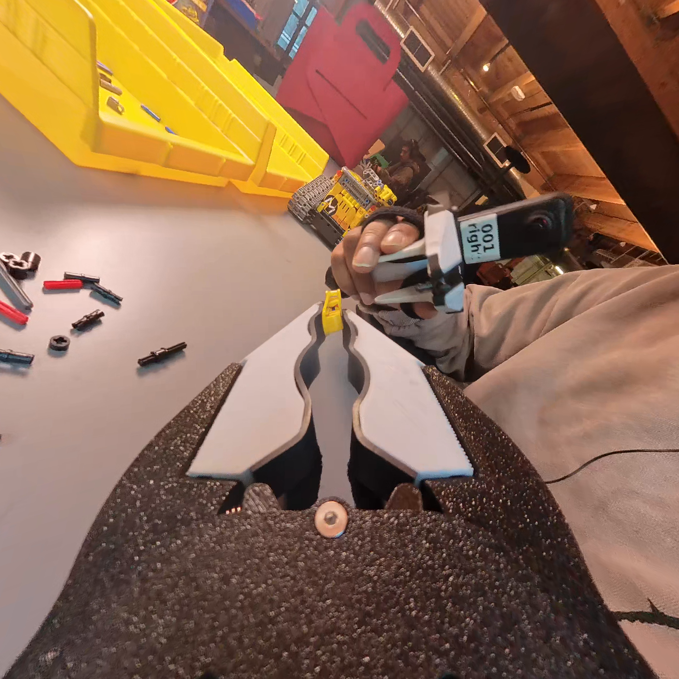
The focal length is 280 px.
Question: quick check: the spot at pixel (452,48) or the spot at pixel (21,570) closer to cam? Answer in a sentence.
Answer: The spot at pixel (21,570) is closer.

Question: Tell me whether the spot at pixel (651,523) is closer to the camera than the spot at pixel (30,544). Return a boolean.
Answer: false

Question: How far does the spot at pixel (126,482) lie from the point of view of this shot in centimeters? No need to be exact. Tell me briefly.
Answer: 6 cm.

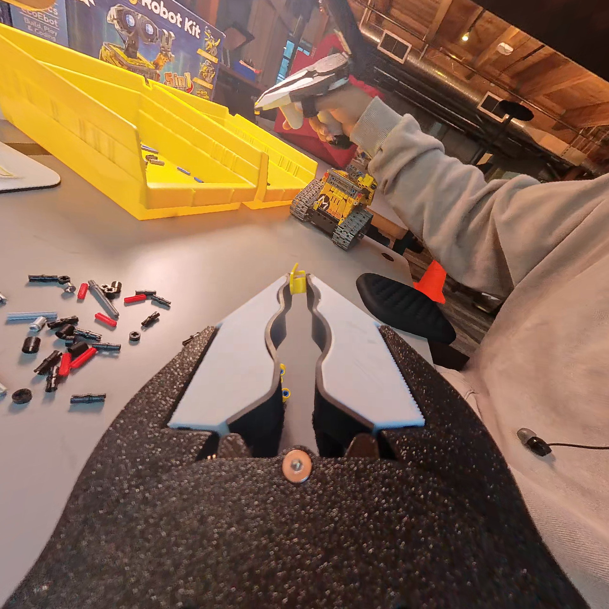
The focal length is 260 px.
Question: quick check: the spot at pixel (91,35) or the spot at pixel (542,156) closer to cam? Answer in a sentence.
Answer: The spot at pixel (91,35) is closer.

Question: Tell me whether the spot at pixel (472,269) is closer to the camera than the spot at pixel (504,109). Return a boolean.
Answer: true

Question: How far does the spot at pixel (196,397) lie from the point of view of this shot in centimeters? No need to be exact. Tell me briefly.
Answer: 7 cm.

